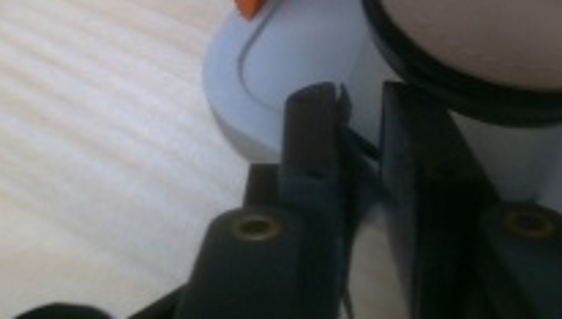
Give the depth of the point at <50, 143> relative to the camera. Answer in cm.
16 cm
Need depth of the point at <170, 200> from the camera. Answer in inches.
6 in
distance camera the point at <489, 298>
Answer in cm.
7 cm
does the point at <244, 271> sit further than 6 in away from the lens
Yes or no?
no
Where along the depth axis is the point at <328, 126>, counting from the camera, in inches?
4 in
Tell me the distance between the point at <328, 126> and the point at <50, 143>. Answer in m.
0.10 m
